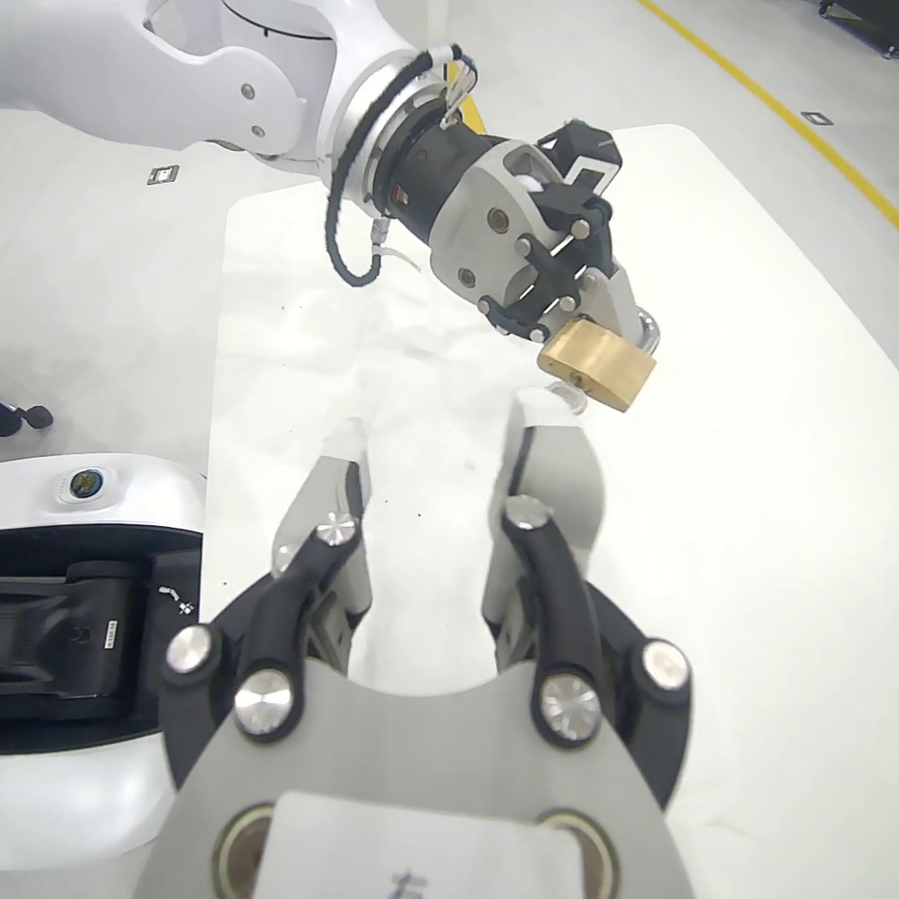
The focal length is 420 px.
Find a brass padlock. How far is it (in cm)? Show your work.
Location: (585, 355)
Edges: (553, 337), (641, 386)
Span in pixels = √((641 - 553)² + (386 - 337)²) = 101 px
Physical span ≈ 4.6 cm
Distance from the camera = focal length · physical span / span in pixels = 420 · 4.6 / 101 = 19.1 cm
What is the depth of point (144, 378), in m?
1.523
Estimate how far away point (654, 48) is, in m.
2.261
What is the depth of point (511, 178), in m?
0.178
